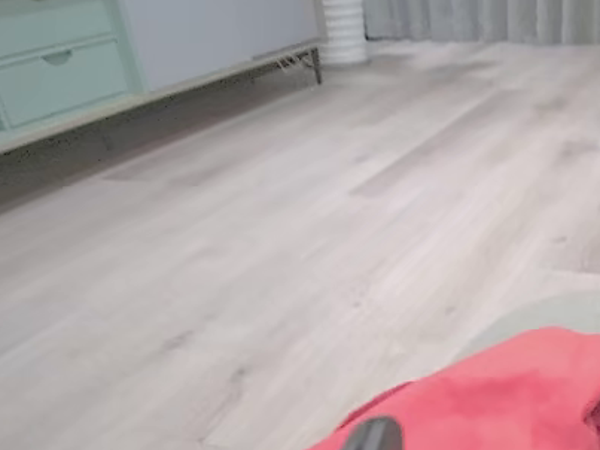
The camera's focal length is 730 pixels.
The distance between the lens and point (350, 294) is 136 cm.
A string stretched from point (469, 81) to point (191, 280) would measure 185 cm.
Measured from the camera, point (331, 409) is 103 cm away.
